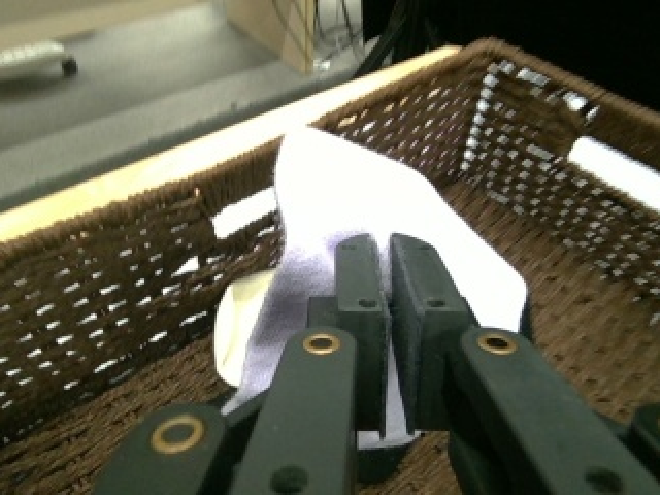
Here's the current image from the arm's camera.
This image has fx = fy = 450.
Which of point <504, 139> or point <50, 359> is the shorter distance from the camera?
point <50, 359>

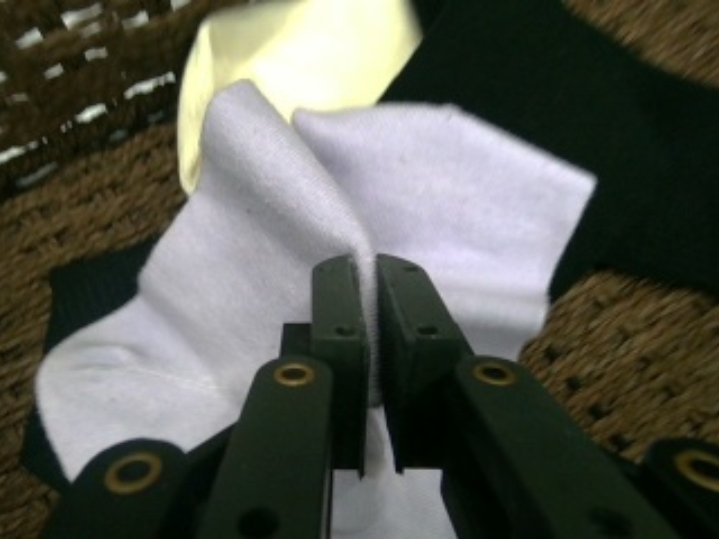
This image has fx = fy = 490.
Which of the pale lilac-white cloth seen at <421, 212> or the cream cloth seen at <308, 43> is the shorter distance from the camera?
pale lilac-white cloth

